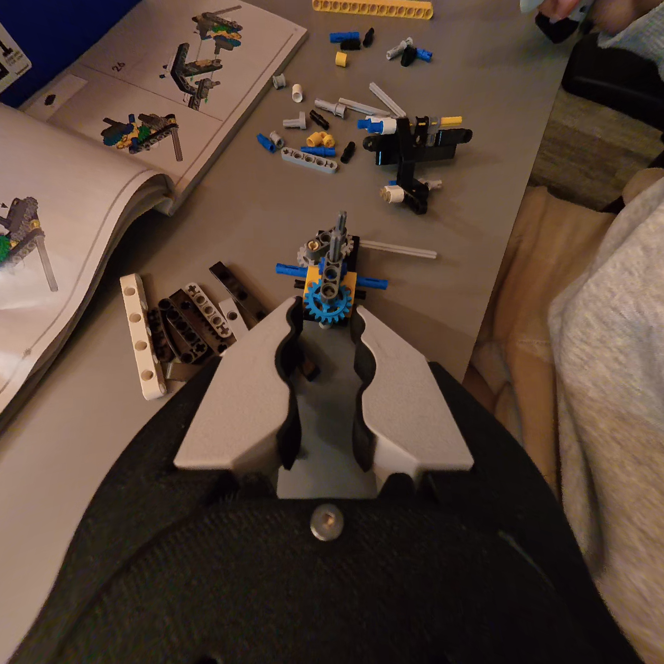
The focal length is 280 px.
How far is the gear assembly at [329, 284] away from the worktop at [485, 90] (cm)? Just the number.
23.7
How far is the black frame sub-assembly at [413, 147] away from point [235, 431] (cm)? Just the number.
17.7
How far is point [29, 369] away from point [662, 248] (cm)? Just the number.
30.7
